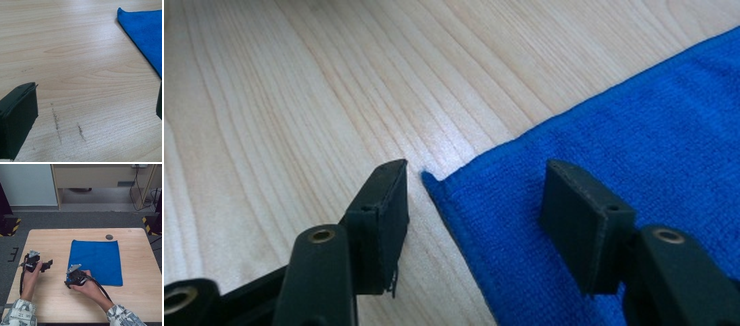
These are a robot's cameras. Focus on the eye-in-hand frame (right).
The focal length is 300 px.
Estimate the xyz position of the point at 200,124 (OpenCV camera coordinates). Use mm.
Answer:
(-109, -17, 127)

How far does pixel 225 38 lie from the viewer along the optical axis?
0.149m

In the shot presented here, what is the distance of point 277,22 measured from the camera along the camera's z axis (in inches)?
6.04

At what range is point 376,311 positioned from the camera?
97mm

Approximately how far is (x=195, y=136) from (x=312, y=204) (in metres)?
0.063

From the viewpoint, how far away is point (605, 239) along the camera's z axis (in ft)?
0.215

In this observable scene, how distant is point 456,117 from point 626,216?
8.0cm

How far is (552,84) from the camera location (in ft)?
0.446

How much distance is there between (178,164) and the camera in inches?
4.69

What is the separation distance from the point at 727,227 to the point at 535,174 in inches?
2.78

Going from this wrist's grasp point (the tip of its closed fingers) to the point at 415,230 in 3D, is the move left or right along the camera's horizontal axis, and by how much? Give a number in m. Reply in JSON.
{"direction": "left", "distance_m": 0.022}

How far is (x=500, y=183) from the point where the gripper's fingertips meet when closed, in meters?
0.011

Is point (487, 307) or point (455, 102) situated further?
point (455, 102)

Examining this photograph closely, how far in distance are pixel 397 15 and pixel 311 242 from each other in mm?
133

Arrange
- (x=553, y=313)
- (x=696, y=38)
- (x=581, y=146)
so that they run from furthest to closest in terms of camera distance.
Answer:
(x=696, y=38) → (x=581, y=146) → (x=553, y=313)

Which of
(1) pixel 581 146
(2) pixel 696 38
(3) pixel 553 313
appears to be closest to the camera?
(3) pixel 553 313

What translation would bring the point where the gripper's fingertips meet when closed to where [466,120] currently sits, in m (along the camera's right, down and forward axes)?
(-0.002, -0.025, 0.016)

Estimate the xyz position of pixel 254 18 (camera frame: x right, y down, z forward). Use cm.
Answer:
(-10.4, -7.6, 15.5)

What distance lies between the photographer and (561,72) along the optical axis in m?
0.139

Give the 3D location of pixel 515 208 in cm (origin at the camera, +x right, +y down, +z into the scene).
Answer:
(2.4, 1.7, 11.1)

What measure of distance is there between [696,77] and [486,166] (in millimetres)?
109

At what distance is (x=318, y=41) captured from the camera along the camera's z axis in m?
0.148

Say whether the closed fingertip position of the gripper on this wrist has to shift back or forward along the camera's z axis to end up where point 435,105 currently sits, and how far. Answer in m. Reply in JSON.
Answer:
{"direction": "forward", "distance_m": 0.019}

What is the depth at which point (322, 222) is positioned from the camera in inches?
4.30

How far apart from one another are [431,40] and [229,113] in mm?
98
